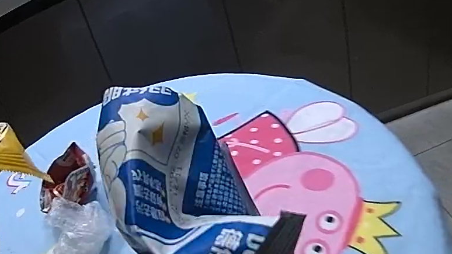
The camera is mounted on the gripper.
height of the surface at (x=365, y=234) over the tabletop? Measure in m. 0.000
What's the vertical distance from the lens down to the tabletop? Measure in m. 0.211
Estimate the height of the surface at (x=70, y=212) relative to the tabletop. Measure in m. 0.041
